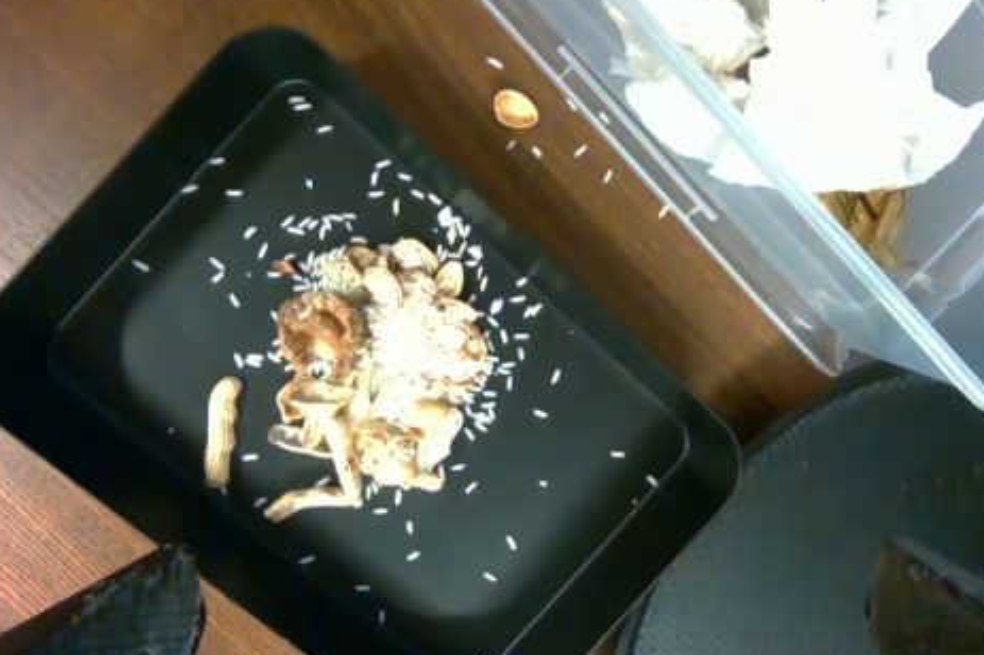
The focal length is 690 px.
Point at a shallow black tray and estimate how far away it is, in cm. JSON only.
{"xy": [52, 356], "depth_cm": 29.3}
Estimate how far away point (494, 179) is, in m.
0.312
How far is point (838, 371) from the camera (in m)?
0.340
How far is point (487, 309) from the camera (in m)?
0.314
